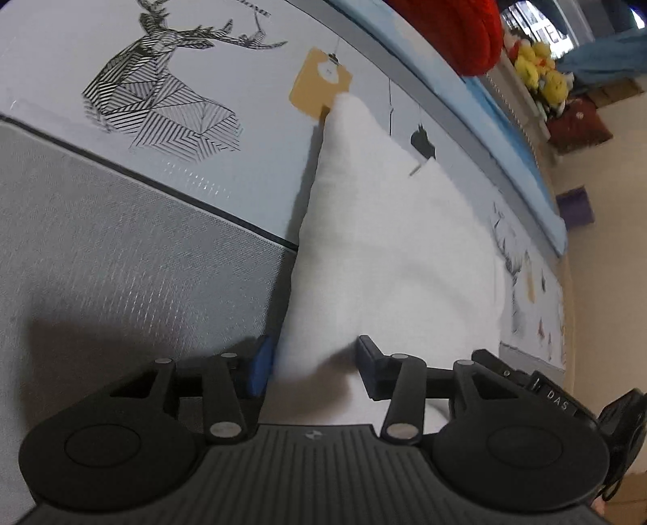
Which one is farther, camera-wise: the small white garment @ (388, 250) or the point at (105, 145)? The small white garment @ (388, 250).
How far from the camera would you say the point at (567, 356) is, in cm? 81.2 cm.
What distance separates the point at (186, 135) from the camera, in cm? 17.6 cm.
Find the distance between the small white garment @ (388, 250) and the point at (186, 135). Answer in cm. 16.2 cm.
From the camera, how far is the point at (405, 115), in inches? 14.5 in.
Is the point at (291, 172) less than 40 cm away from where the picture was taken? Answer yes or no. Yes.
